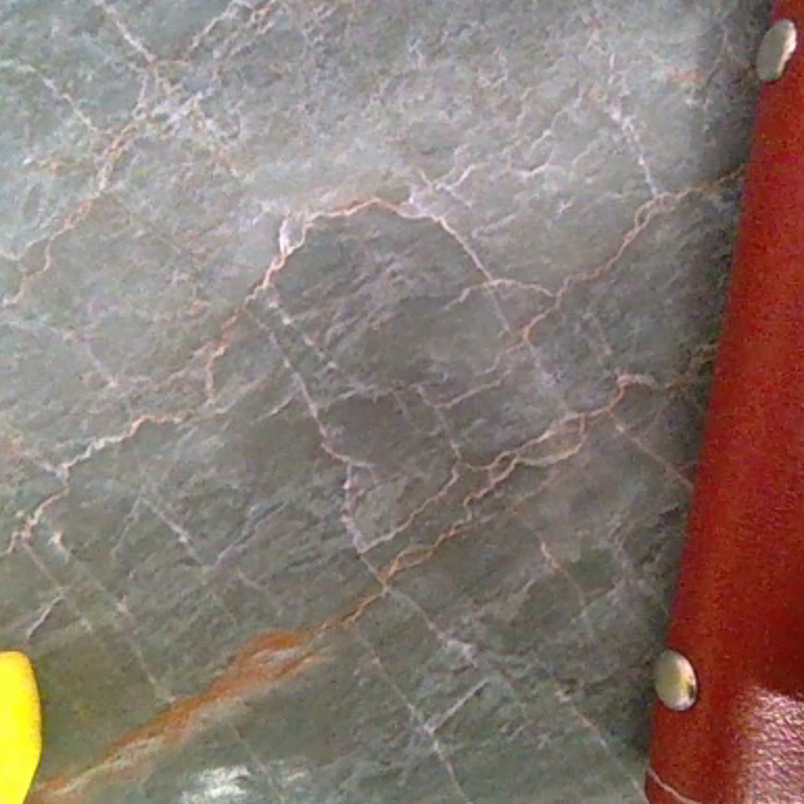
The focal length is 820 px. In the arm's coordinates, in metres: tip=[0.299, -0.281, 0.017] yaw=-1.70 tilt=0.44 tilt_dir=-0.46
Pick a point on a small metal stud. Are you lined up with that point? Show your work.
Small metal stud: at (677, 686)
Spot straight below the gripper: (431, 647)
Gap right in the image: about 0.028 m
Gap up in the image: about -0.003 m
Image right, in the arm's axes = (cos(yaw), sin(yaw)) = (cos(-1.70), sin(-1.70)) = (-0.129, -0.992)
Image up, in the arm's axes = (-sin(yaw), cos(yaw)) = (0.992, -0.129)
Move = gap right * image right + gap up * image up = 0.028 * (-0.129, -0.992) + (-0.003) * (0.992, -0.129) = (-0.007, -0.027) m
New position = tip + move = (0.299, -0.281) + (-0.007, -0.027) = (0.292, -0.308) m
Distance to move = sqrt((-0.007)^2 + (-0.027)^2) = 0.028 m
Lined up (within 0.02 m)? 0.028 >= 0.02, so no
